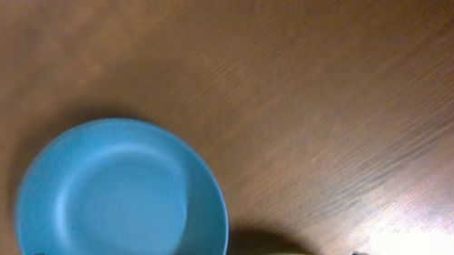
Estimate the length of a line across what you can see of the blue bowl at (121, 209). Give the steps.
Physical span ≈ 20.6 cm
Edge pixels: (16, 222), (227, 222)
Span in pixels = 227 - 16 = 211 px
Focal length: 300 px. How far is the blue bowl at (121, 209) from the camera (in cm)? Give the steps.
Depth = focal length × physical span / span in pixels = 300 × 20.6 / 211 = 29.3 cm
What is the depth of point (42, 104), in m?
0.32
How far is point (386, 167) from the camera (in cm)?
30.2
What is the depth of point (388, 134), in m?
0.30
